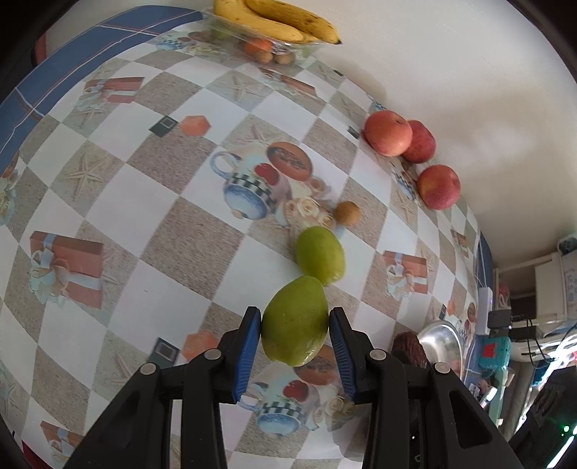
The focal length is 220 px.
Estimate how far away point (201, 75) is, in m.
0.18
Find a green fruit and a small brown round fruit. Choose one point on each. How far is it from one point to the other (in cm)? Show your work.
Green fruit: at (295, 318), depth ~ 11.2 cm
Small brown round fruit: at (347, 214), depth ~ 20.3 cm
Gap across the image ~ 8.7 cm
Depth gap = 20.3 - 11.2 = 9.1 cm
Total distance = sqrt(gap across the image**2 + depth gap**2) = sqrt(8.7**2 + 9.1**2) = 12.6 cm
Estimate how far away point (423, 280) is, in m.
0.26
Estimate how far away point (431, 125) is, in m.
0.32
